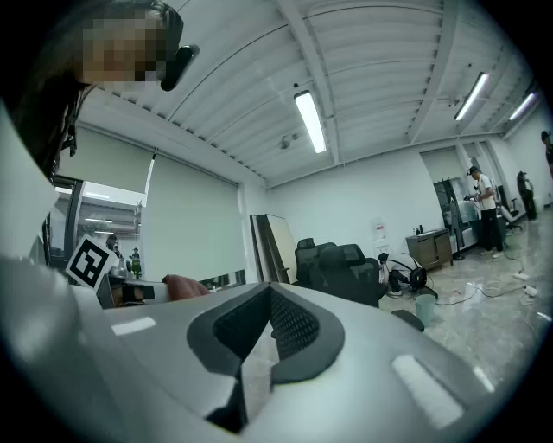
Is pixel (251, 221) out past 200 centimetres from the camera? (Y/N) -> Y.
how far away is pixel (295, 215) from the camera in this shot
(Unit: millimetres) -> 3393 millimetres.
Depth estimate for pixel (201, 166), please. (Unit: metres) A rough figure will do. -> 2.15 metres.
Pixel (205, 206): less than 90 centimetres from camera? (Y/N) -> N.
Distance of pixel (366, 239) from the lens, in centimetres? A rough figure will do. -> 248 centimetres.
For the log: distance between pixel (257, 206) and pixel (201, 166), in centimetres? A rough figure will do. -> 156 centimetres.
